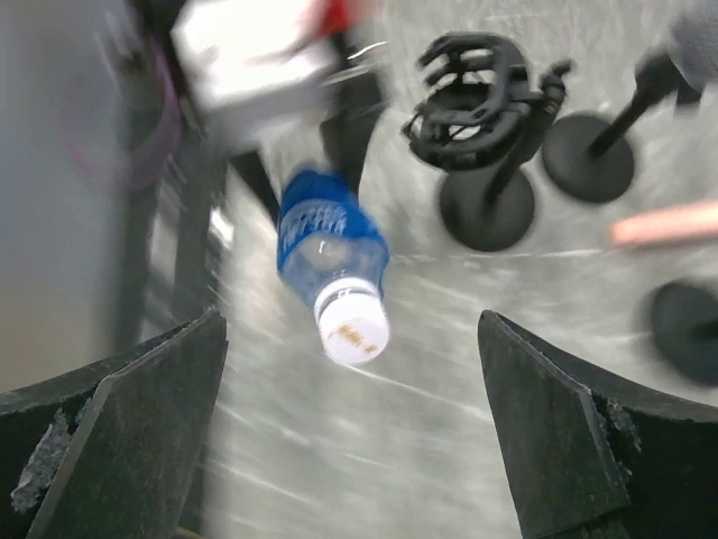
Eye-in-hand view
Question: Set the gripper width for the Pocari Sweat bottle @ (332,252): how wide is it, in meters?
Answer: The estimated width of the Pocari Sweat bottle @ (332,252) is 0.052 m.

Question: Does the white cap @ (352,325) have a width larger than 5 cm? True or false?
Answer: false

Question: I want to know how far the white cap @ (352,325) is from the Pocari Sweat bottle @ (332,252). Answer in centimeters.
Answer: Taking depth into account, the white cap @ (352,325) and the Pocari Sweat bottle @ (332,252) are 4.0 cm apart.

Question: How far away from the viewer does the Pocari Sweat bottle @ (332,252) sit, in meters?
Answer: The Pocari Sweat bottle @ (332,252) appears at a camera distance of 0.209 m.

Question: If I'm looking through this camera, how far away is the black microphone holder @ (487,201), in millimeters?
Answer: The estimated depth of the black microphone holder @ (487,201) from the camera is 460 mm.

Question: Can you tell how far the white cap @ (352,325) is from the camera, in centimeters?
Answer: The white cap @ (352,325) lies at roughly 18.6 cm from the camera.

